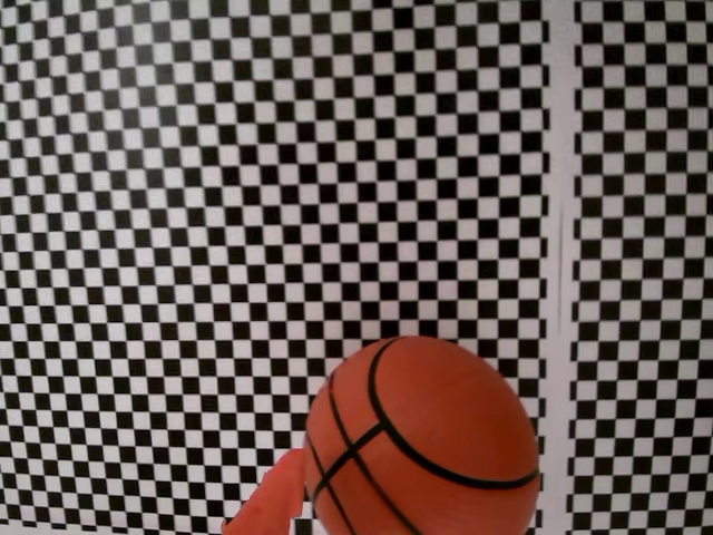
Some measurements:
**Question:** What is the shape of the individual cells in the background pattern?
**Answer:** The individual cells of the pattern are square.

**Question:** How far away does the spot at pixel (595, 346) sit from the point where this was shot? Tell me briefly.
**Answer:** Roughly 127 mm from the viewpoint.

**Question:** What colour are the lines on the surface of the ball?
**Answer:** Black.

**Question:** Depth reading at the basketball near (422, 445)? Tell me briefly.
**Answer:** 79 mm or so.

**Question:** How far do you reckon the spot at pixel (19, 112) is from the spot at pixel (211, 402)? Tell me briefly.
**Answer:** About 121 mm, straight-line.

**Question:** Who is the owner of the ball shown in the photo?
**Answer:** The photo does not indicate who owns the ball.

**Question:** How far are the spot at pixel (672, 447) and the basketball near (422, 445) from each other? Tell me briefly.
**Answer:** Just about 107 mm.

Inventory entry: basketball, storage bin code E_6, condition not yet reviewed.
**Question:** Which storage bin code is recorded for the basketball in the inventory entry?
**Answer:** The recorded storage bin code is E_6.

